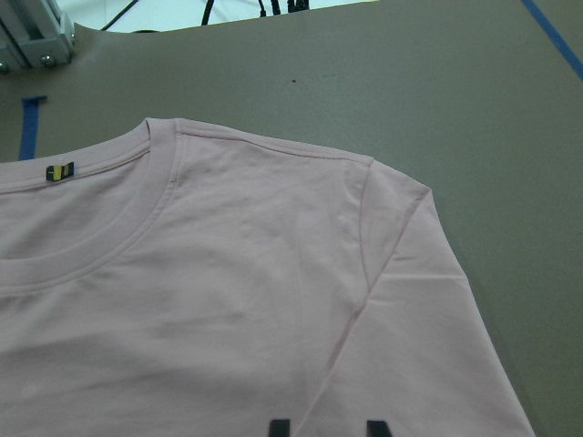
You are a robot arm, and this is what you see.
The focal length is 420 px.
**Question:** Out of the collar at column 110, row 228 and the surface at column 359, row 91, which is closer in?
**Answer:** Closer: the collar at column 110, row 228

**Question:** Quick one: the surface at column 109, row 128 or the raised sleeve at column 428, row 301, which is farther out from the camera?
**Answer:** It would be the surface at column 109, row 128.

**Question:** How much more distant from the viewpoint is the surface at column 397, row 92 than the surface at column 249, row 309? Answer in cm.
**Answer:** That's about 8.2 cm.

**Question:** Tell me the distance from the camera to the surface at column 14, row 330. Answer in cm.
**Answer:** 21.7 cm or so.

**Question:** At what distance from the camera does the surface at column 101, row 220 appear? Answer in cm.
**Answer:** It's about 25.2 cm away.

**Question:** Estimate depth: the surface at column 42, row 260. Answer in cm.
**Answer:** The depth is 23.8 cm.

**Question:** For the log: distance between the surface at column 359, row 91 and the collar at column 110, row 228? Answer in cm.
**Answer:** Best guess: 19.4 cm.

